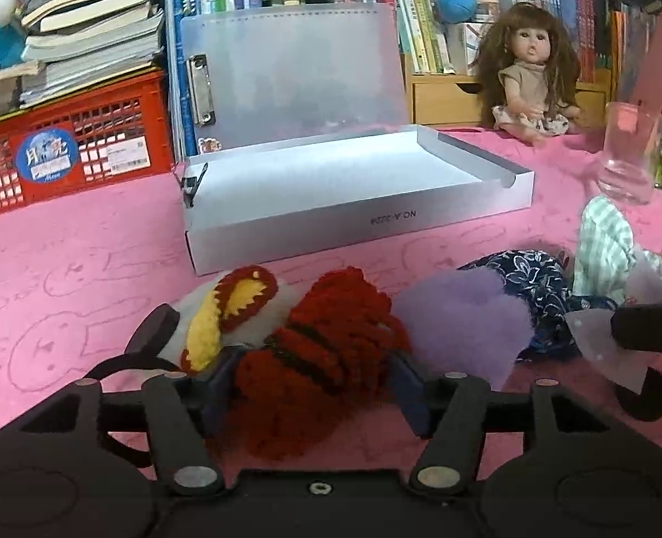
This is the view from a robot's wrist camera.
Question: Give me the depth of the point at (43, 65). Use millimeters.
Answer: 397

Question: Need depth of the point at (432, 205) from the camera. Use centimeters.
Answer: 31.0

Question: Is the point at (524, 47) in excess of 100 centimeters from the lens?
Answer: No.

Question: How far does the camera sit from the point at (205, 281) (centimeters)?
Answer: 27.6

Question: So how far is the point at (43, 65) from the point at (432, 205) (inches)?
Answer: 20.1

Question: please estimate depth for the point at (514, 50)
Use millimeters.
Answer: 551

